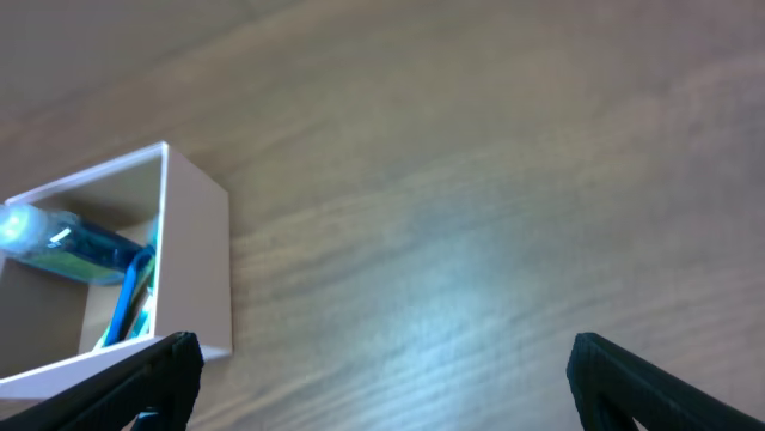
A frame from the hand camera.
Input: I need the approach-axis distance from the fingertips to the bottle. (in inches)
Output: 9.4 in
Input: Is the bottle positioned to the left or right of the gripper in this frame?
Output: Left
